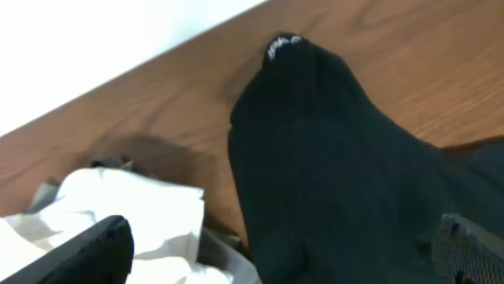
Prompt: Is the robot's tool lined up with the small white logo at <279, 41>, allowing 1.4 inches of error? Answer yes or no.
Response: No

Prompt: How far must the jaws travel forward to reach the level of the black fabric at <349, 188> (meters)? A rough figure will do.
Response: Around 0.27 meters

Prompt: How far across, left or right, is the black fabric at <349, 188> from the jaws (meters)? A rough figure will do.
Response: 0.07 meters to the right

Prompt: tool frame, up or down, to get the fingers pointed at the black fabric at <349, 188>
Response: Down

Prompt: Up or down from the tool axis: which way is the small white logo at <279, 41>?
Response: Down

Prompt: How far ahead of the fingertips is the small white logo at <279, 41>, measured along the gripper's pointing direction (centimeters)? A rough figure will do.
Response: Around 41 centimeters

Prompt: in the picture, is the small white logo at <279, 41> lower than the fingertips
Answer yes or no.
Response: No

